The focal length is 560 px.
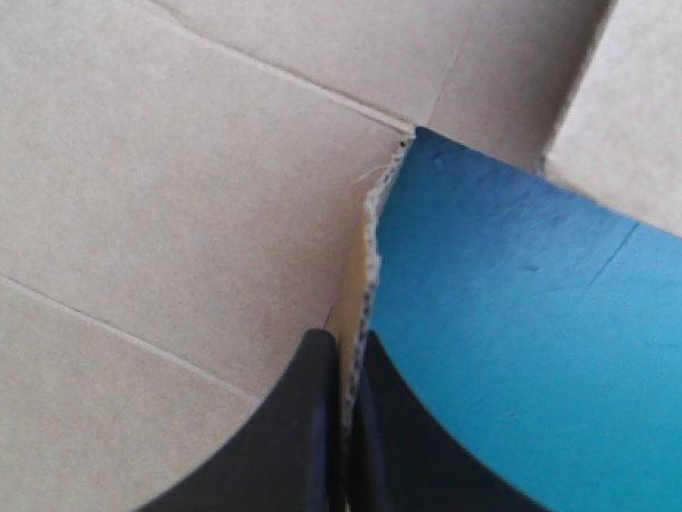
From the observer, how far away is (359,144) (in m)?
0.182

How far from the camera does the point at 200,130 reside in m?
0.185

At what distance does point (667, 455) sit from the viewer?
0.209 m

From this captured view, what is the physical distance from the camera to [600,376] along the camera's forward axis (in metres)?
0.202

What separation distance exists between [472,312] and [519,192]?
0.146 feet

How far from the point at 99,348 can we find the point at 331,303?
0.291ft

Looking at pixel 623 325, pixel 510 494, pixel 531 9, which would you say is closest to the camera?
pixel 510 494

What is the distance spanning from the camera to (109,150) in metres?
0.189

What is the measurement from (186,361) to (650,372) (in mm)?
164

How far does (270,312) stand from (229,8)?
10.3 centimetres

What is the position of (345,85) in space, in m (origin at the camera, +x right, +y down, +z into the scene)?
(0.001, -0.054, 0.177)

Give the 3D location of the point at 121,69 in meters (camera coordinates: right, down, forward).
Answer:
(-0.071, -0.061, 0.181)

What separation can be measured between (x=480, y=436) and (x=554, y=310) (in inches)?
2.15

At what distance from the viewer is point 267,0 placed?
0.560 ft

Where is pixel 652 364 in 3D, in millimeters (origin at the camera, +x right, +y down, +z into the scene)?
(107, 37, 200)

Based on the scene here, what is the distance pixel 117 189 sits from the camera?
193 mm

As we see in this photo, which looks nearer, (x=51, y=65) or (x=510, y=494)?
(x=510, y=494)

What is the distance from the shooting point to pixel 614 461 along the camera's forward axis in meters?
0.211

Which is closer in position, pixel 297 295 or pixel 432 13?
pixel 432 13

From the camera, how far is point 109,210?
196 mm

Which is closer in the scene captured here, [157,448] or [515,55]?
[515,55]

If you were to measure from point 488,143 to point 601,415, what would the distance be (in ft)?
0.347

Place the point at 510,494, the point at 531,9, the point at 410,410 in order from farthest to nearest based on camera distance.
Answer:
the point at 531,9 > the point at 410,410 > the point at 510,494
